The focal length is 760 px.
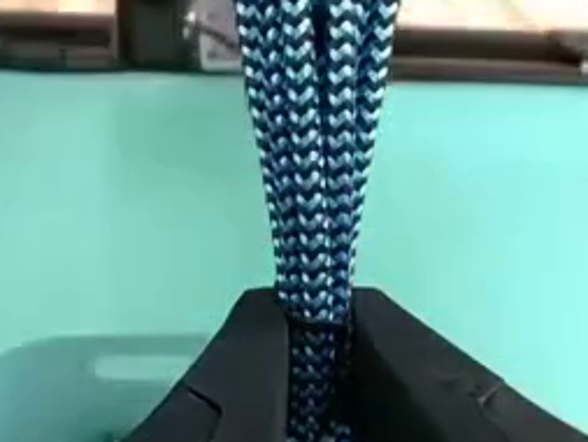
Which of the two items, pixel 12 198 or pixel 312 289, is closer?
pixel 312 289

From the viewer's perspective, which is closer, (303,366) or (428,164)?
(303,366)

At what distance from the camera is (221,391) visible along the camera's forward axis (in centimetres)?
7.3

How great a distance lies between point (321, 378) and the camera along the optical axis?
96 millimetres

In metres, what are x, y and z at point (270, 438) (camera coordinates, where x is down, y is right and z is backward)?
(0.019, -0.002, -0.066)

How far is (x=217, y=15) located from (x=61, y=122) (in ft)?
0.45

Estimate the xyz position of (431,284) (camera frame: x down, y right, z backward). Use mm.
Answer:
(35, 76, -428)

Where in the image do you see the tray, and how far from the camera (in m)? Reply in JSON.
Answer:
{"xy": [19, 398], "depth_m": 0.298}

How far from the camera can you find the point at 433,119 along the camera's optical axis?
532 millimetres

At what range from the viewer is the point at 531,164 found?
511 mm

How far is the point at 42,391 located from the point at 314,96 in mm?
254

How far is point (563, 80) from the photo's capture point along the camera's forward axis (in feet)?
1.90

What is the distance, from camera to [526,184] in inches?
19.51

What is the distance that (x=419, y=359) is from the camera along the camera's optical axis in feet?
0.27

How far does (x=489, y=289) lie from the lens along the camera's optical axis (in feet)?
1.41

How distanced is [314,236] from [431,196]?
1.297 ft

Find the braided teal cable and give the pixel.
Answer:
(314, 45)

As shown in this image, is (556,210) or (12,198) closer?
(12,198)

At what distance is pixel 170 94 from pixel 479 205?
22.0cm
